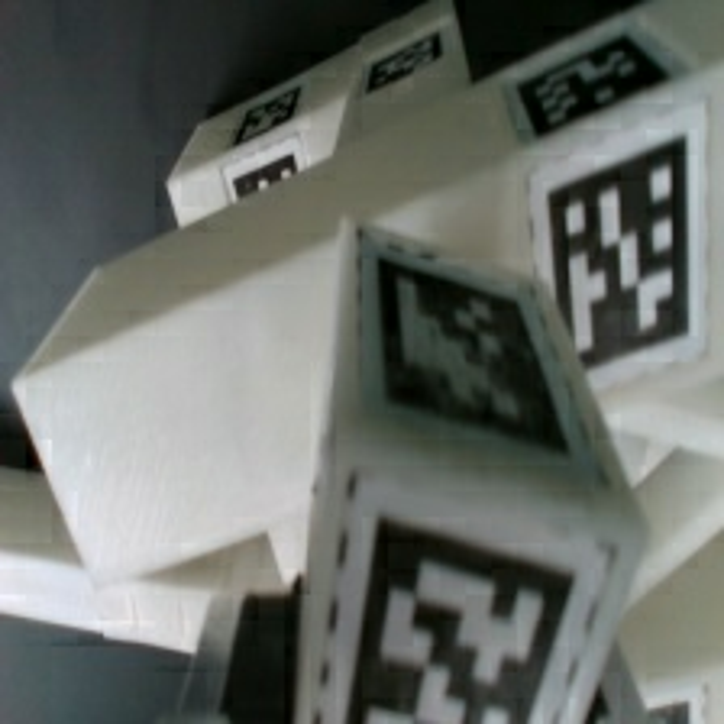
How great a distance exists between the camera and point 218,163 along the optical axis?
15.5cm

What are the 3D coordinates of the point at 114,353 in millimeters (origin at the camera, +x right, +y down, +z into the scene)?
(-51, 0, 104)

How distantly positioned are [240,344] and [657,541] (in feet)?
0.29

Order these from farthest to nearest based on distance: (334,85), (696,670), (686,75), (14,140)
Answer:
(14,140)
(334,85)
(696,670)
(686,75)

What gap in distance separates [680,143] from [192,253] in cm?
9.2

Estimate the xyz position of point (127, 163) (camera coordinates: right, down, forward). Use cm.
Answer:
(-8.8, -4.0, 18.9)

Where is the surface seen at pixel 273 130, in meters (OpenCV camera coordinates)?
(-0.028, -0.038, 0.153)

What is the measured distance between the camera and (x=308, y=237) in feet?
0.32

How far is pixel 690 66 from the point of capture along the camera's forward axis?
0.241 feet

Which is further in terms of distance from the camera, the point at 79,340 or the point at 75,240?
the point at 75,240

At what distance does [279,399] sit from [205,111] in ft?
0.34

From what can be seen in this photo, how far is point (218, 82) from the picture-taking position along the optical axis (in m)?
0.18

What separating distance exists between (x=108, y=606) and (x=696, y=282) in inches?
8.01

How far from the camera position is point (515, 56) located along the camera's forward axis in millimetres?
165

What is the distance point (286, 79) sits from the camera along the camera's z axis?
175mm

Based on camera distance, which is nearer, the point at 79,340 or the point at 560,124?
the point at 560,124

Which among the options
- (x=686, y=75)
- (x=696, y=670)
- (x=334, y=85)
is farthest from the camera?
(x=334, y=85)

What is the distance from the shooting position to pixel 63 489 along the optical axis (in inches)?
4.52

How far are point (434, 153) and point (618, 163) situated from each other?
0.03 m

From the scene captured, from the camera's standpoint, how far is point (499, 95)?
0.10 meters

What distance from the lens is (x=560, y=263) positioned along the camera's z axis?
81 mm

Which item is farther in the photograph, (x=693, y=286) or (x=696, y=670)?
(x=696, y=670)

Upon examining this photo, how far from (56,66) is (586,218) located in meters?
0.18
